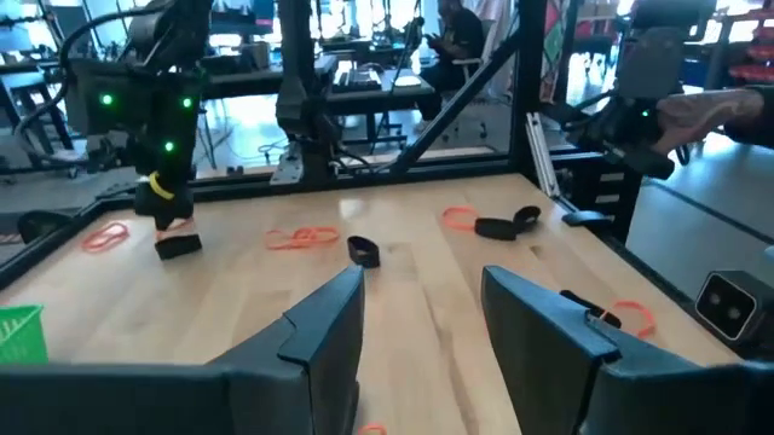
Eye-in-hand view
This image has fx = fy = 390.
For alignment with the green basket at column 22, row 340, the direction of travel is left.
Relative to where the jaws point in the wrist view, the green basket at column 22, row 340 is fourteen centimetres down.
